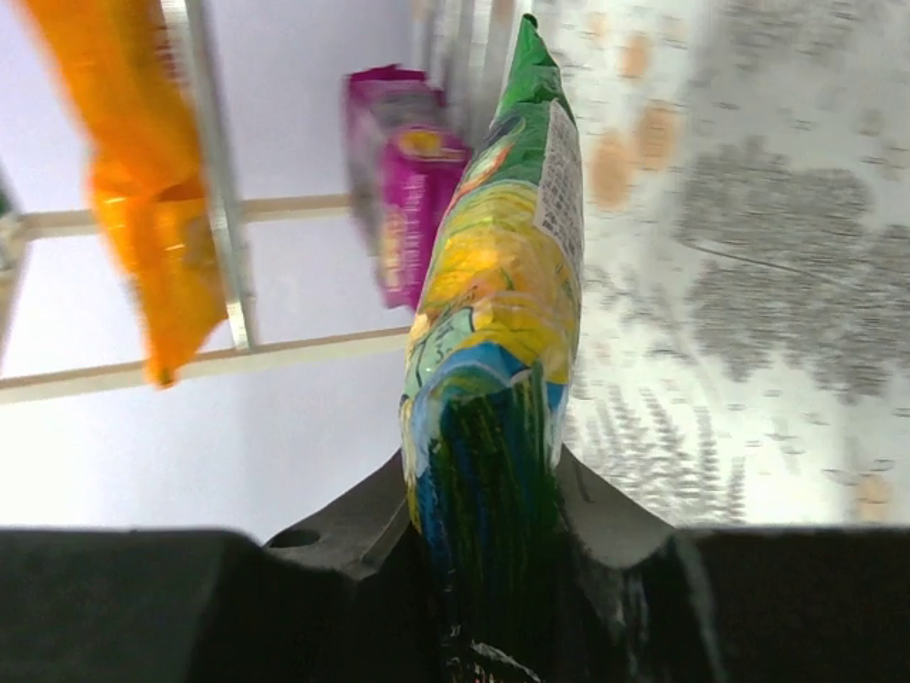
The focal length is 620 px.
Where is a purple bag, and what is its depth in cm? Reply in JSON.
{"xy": [405, 155], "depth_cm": 37.9}
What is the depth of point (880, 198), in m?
0.173
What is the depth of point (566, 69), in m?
0.333
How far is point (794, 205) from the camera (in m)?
0.203
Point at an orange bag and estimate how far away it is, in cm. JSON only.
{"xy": [100, 34], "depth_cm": 25.3}
